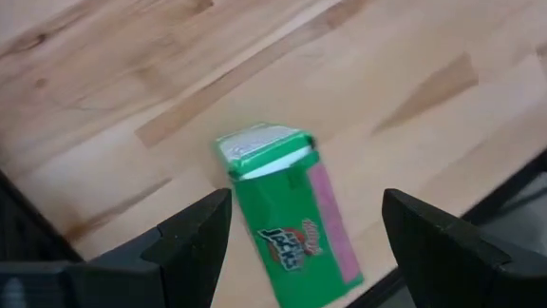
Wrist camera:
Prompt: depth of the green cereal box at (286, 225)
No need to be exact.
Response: Roughly 13 centimetres.

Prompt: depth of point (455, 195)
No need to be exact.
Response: Roughly 31 centimetres.

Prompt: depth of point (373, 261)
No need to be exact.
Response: Roughly 30 centimetres.

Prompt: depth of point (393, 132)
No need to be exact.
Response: Roughly 28 centimetres.

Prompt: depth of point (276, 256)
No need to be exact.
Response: Roughly 13 centimetres.

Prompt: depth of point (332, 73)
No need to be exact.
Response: Roughly 26 centimetres.

